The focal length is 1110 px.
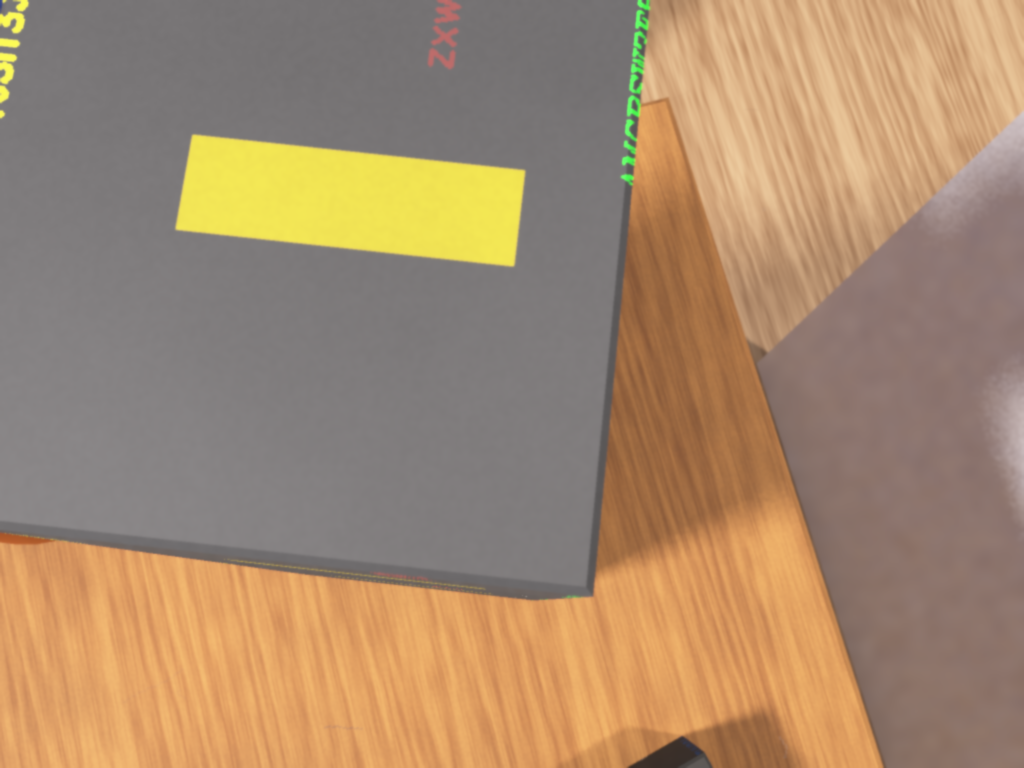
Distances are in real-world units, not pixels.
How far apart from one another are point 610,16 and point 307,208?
0.04 metres

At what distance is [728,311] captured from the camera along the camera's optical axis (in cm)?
33.0

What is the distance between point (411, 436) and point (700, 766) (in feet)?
0.65

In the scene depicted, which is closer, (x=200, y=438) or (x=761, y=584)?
(x=200, y=438)

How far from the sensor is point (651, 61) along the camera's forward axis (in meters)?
1.06

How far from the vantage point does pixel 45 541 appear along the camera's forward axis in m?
0.31

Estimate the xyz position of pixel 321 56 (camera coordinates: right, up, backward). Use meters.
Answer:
(-0.019, 0.032, -0.110)

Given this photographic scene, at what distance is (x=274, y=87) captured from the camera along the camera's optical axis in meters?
0.11

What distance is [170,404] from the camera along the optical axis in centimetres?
10.3

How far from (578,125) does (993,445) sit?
0.56m

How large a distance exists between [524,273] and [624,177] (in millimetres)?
14

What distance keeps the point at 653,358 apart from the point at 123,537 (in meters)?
0.24

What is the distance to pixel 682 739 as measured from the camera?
0.984 feet

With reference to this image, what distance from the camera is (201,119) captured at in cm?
10.8

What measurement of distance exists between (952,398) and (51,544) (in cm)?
49.9

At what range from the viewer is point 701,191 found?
1.04m

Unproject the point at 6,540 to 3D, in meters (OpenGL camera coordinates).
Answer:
(-0.132, -0.041, -0.290)

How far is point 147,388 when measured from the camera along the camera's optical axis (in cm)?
10.3

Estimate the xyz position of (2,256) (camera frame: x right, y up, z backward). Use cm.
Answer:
(-4.8, 1.2, -10.5)

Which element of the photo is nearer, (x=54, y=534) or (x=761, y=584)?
(x=54, y=534)

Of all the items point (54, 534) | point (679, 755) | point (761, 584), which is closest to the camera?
point (54, 534)

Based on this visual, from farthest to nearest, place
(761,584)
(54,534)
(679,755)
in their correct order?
(761,584) → (679,755) → (54,534)
